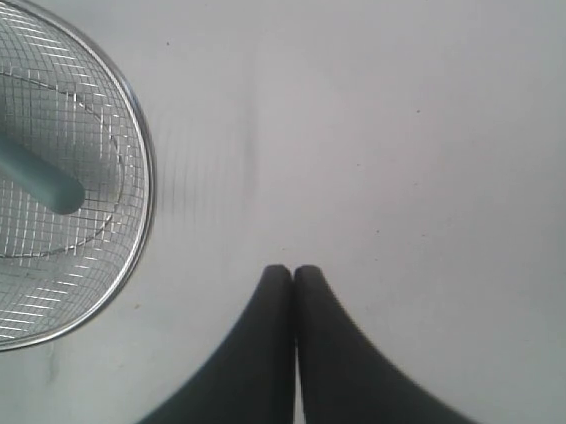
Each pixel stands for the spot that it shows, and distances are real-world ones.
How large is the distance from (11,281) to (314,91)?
0.797ft

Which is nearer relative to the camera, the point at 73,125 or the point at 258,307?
the point at 258,307

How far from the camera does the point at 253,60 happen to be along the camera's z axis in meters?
0.30

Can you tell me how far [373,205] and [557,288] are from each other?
0.12m

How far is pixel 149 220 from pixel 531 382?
24.4cm

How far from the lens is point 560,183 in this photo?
28.8 centimetres

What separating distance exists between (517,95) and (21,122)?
0.31 meters

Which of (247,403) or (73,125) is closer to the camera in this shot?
(247,403)

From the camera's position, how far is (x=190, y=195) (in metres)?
0.32

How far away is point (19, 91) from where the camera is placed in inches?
12.78

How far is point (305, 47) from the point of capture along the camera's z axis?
29.8 centimetres

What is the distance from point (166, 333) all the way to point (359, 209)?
0.503ft

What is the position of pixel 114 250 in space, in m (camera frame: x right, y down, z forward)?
(-0.112, 0.025, 0.333)

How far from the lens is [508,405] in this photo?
309mm

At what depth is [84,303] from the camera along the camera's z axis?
33.9 centimetres

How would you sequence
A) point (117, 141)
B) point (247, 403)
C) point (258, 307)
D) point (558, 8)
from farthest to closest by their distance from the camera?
point (117, 141) > point (558, 8) > point (258, 307) > point (247, 403)

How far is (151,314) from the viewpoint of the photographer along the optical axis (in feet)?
1.10

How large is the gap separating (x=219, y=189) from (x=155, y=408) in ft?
0.52

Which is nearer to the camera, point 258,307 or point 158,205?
point 258,307

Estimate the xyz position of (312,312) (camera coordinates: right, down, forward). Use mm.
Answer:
(6, 19, 93)

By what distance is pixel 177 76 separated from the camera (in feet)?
1.02

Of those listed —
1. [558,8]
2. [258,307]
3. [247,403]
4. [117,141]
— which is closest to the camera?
[247,403]

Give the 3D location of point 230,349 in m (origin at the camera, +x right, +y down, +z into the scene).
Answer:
(-0.009, 0.023, 0.085)
